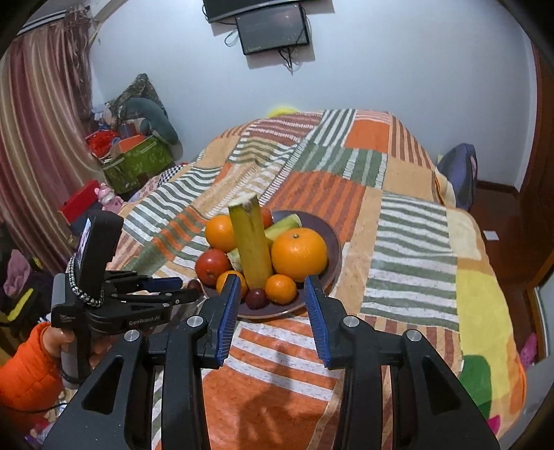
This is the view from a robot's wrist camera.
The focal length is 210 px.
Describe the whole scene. A bedroom has a bed covered with a striped, multicoloured patchwork spread, and a dark round plate of fruit sits on it. Black gripper fingers reach in from the bottom, and at the left a hand with an orange sleeve holds a black device. Behind the bed are a pale wall with dark boxy objects mounted high up, a brown curtain and a pile of colourful belongings.
Along the viewing direction, how far away is the purple plate @ x=332, y=238, in cm? 27.5 cm
the depth at the dark plum @ x=256, y=297, in cm? 22.4 cm
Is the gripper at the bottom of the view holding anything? No, its black fingers are open with nothing between them.
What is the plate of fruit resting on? The patterned bedspread
